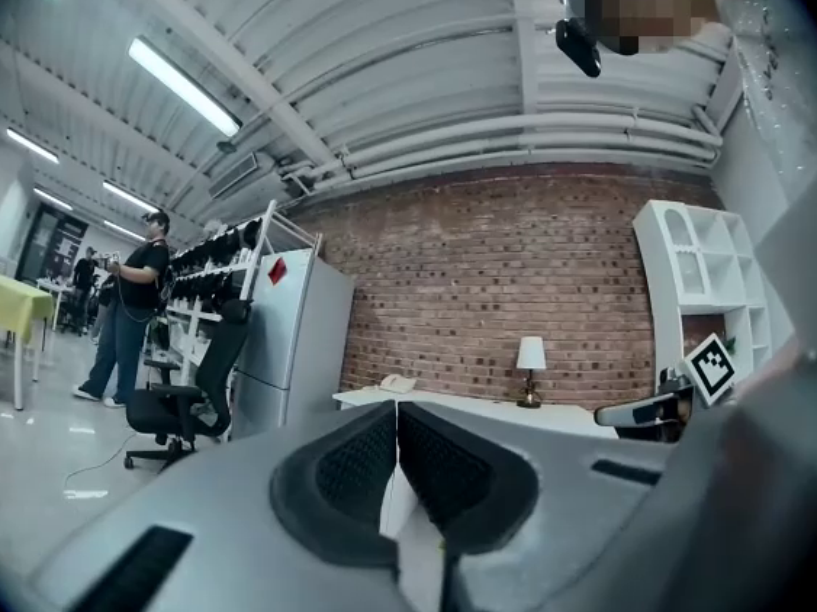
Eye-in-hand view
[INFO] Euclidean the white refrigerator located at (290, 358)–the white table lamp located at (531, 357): 1.31 m
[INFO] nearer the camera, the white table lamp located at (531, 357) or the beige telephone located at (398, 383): the white table lamp
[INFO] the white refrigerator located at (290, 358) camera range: 1.14 m
